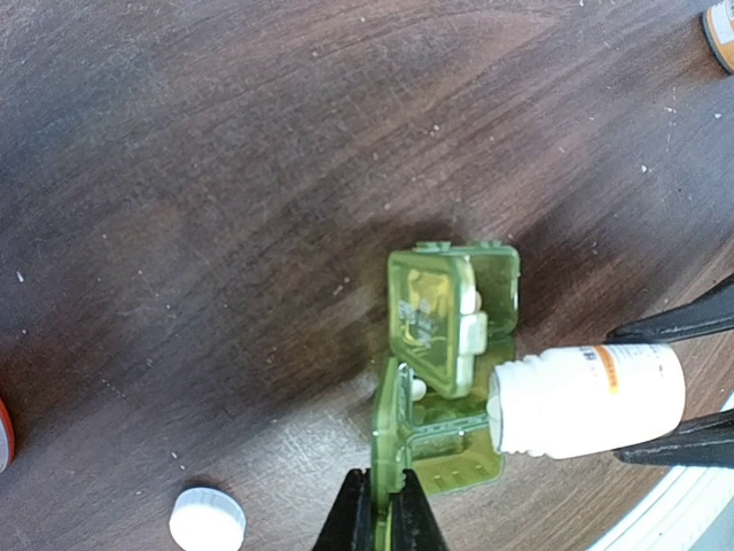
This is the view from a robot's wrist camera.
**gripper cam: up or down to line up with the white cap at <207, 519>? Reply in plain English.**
Down.

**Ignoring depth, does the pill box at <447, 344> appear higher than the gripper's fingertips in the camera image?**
Yes.

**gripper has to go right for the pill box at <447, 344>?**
yes

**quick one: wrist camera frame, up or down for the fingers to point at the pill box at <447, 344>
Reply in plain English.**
Up.

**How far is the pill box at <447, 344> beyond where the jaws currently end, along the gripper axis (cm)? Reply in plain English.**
That'd be 2.1 centimeters.

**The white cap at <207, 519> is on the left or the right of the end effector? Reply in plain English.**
Left!

